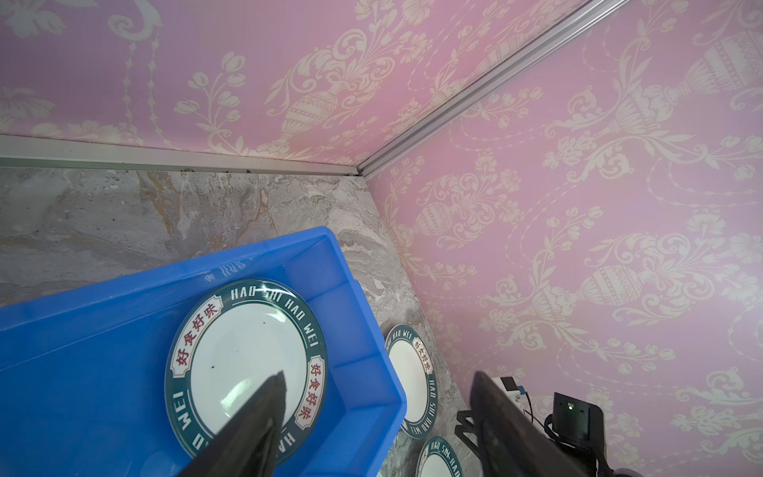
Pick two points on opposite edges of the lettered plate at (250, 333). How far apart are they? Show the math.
Physical size ≈ 17.2 cm
Edge pixels: (167, 363), (326, 376)
Apparent size = sqrt((326 - 167)^2 + (376 - 363)^2) = 160 px
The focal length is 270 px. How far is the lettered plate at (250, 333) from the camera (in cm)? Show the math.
Distance = focal length * physical size / apparent size = 270 * 17.2 / 160 = 29.0 cm
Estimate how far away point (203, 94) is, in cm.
29.1
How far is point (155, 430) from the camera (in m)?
0.217
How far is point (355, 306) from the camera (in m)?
0.345
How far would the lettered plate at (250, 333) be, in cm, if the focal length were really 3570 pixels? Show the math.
Distance = focal length * physical size / apparent size = 3570 * 17.2 / 160 = 383.8 cm
